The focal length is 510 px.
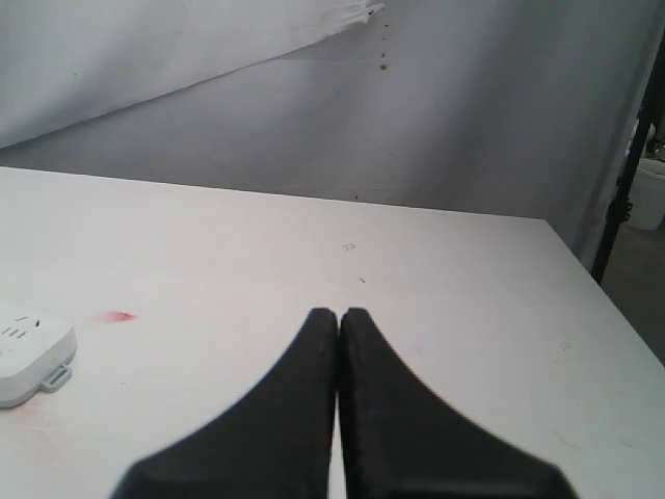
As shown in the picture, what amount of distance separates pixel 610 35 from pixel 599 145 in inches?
6.92

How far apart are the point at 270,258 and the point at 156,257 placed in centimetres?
11.3

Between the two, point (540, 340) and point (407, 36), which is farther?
point (407, 36)

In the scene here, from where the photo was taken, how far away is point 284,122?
0.858 m

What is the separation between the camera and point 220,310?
0.448 m

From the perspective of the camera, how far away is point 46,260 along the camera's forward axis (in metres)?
0.484

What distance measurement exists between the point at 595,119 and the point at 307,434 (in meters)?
0.926

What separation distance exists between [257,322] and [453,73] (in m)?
0.565

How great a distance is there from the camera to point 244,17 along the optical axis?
78.3 centimetres

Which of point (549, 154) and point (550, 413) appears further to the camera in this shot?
point (549, 154)

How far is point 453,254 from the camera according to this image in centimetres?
59.2

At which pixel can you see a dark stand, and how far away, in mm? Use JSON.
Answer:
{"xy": [623, 187], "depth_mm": 897}

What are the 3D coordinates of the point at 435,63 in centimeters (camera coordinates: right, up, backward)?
(16.5, 26.1, -81.3)

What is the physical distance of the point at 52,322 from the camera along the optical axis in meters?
0.375

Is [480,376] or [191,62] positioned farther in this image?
[191,62]

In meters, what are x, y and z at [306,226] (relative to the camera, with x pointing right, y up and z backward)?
(-0.031, 0.004, -0.611)

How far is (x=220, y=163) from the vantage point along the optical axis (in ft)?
2.922

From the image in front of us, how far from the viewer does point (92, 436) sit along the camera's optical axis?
1.055 ft
